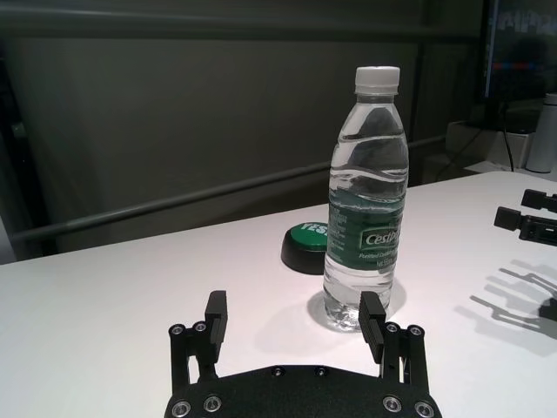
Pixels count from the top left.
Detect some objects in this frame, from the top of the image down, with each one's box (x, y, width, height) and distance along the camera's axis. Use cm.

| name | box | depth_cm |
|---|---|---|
| black monitor | [477, 0, 80, 123] | 89.8 |
| clear plastic water bottle | [324, 67, 84, 262] | 27.4 |
| green and black button | [281, 222, 46, 53] | 40.7 |

